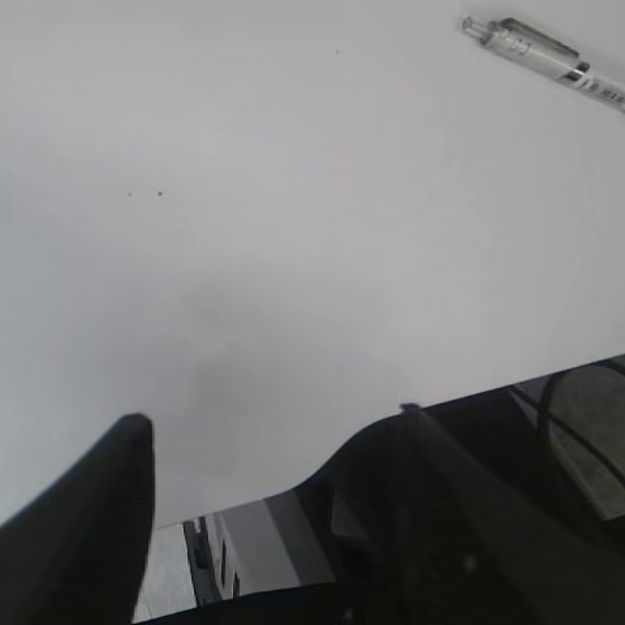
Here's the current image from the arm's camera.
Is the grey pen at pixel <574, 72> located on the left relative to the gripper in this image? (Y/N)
N
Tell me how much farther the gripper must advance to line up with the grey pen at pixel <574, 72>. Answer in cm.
about 21.5 centimetres
